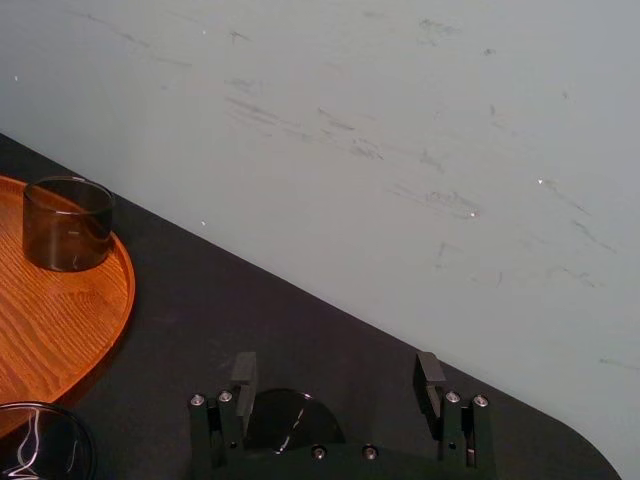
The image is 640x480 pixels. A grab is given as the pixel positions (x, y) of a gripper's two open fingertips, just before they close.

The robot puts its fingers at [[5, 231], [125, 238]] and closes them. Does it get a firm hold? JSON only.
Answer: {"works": true}

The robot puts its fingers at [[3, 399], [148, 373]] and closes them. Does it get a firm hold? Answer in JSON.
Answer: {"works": false, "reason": "off_balance"}

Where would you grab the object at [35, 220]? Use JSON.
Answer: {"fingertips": [[16, 236], [123, 234]]}

